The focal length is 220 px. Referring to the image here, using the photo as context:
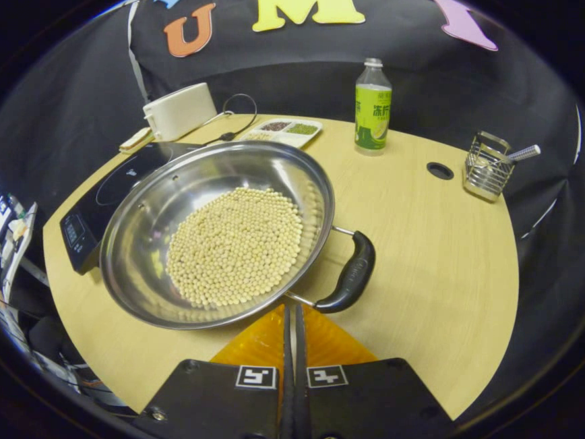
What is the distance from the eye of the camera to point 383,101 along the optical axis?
287 millimetres

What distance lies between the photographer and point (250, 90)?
62.1cm

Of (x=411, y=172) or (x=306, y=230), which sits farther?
(x=411, y=172)

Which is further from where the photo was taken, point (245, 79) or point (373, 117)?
point (245, 79)

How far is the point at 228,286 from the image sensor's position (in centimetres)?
20.3

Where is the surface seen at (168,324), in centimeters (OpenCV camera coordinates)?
(-9.4, 9.1, 12.7)

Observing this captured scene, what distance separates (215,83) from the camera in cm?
64.0

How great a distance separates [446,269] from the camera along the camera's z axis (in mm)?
200

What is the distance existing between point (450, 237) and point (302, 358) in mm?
258

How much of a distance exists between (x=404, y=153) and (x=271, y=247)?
0.351 m

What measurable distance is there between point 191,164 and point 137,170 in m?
0.193

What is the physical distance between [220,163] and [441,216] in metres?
0.328

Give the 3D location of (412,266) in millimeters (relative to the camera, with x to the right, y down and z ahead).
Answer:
(136, 60, 213)

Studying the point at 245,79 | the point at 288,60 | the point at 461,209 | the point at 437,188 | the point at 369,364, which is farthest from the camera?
the point at 245,79

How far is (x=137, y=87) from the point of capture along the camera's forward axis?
675mm

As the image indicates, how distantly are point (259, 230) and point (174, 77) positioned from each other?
96.1 cm

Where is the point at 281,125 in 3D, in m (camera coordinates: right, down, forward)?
(-0.027, -0.269, 0.495)

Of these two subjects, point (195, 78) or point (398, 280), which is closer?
point (398, 280)

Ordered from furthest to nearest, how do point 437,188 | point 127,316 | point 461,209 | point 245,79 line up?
point 245,79, point 437,188, point 461,209, point 127,316

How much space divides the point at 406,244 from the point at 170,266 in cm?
28.8

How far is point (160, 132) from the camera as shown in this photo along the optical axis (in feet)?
1.683

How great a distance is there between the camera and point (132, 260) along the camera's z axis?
20.5 cm

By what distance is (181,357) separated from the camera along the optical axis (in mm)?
161
